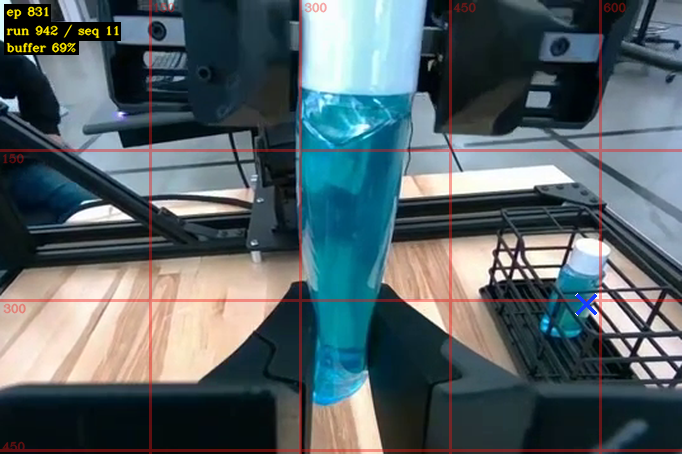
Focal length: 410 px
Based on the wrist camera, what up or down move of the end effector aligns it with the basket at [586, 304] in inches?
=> down by 4.4
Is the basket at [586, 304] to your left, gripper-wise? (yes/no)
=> no
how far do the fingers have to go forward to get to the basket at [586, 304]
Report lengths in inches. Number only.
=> 7.1
